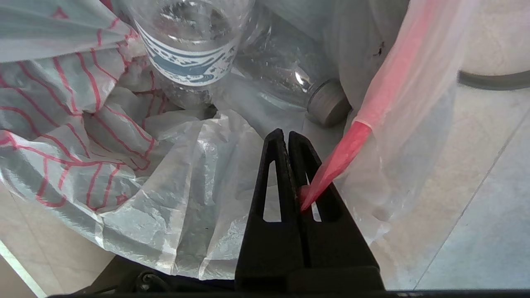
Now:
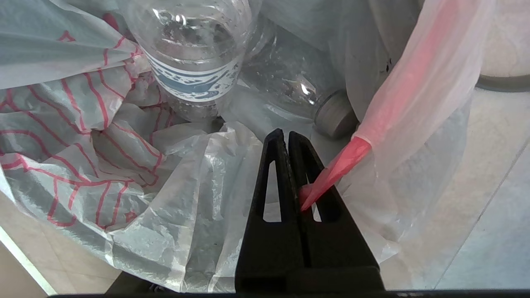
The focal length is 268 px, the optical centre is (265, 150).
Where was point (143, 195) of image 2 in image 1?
[135, 178]
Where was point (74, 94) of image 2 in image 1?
[66, 74]
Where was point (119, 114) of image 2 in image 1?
[111, 98]
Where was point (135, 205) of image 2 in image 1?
[126, 188]
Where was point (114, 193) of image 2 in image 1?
[106, 175]
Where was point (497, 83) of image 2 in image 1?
[483, 81]
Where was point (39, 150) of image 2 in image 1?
[29, 128]
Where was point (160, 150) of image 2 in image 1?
[152, 136]
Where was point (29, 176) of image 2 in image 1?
[18, 155]
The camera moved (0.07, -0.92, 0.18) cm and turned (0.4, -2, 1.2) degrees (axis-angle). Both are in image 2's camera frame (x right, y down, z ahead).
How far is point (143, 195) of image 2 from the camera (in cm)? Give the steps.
Match in image 1: (135, 178)
Lens distortion: small
Without the rotation = (135, 178) rotated by (-0.4, 2, -1.2) degrees = (147, 182)
Disparity in y = 182 - 195 = -13 px
Pixels from centre = 182 - 150 = 32 px
Depth = (focal length · move down - pixels from centre · move ahead) / disparity = (268 · (-0.92) - 32 · 0.18) / (-13) = (-246.56 - 5.76) / (-13) = -252.32 / (-13) = 19.4 cm
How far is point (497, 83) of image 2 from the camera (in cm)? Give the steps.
Match in image 1: (483, 81)
Lens distortion: small
Without the rotation = (483, 81) rotated by (-0.4, 2, -1.2) degrees = (497, 76)
Disparity in y = 76 - 83 = -7 px, too small to triangulate
Depth by eye ≈ 33.5 cm
